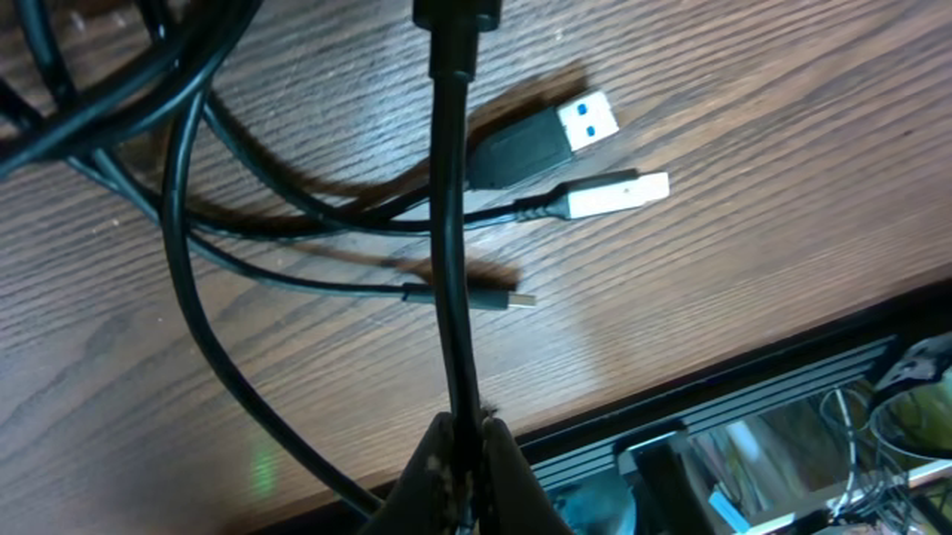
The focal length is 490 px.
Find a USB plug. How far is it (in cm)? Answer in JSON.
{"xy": [533, 146], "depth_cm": 13.0}
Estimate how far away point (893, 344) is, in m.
0.281
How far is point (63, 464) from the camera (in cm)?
19.9
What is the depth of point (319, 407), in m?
0.217
